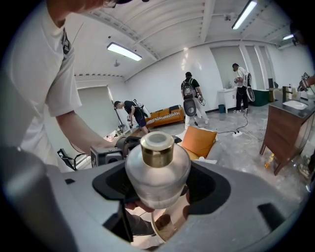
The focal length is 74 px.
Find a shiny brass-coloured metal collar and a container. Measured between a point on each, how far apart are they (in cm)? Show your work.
Shiny brass-coloured metal collar: at (157, 152), depth ≈ 5.8 cm
Container: at (157, 174), depth ≈ 5.9 cm
Difference across the image ≈ 2.2 cm
Depth difference = 5.9 - 5.8 = 0.1 cm
Distance = sqrt(difference across the image^2 + depth difference^2) = sqrt(2.2^2 + 0.1^2) = 2.2 cm
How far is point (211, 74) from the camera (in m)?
2.18
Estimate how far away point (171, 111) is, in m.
3.27
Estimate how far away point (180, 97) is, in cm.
304.3
